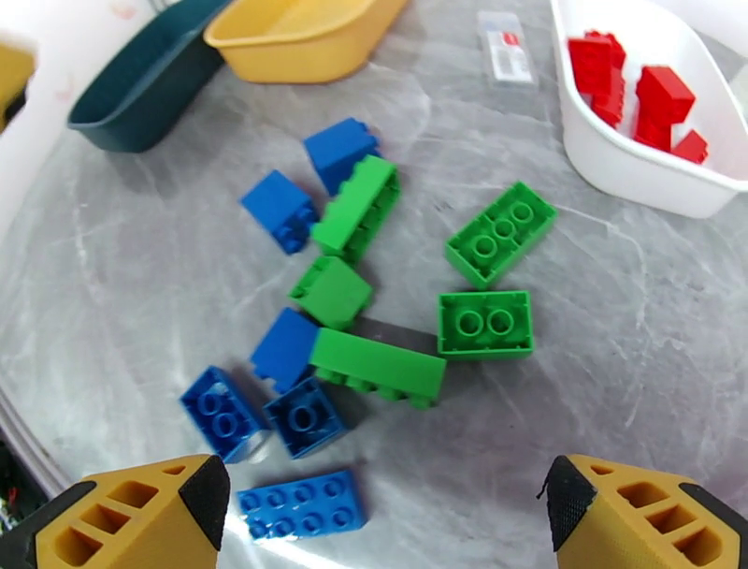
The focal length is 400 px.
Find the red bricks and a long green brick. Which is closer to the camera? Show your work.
Red bricks: at (645, 89), depth: about 21.5 cm
Long green brick: at (377, 366), depth: about 18.3 cm
Depths: 18.3 < 21.5
Closer to the camera: long green brick
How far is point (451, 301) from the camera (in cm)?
20.3
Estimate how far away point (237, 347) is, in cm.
23.1
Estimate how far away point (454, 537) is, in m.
0.173
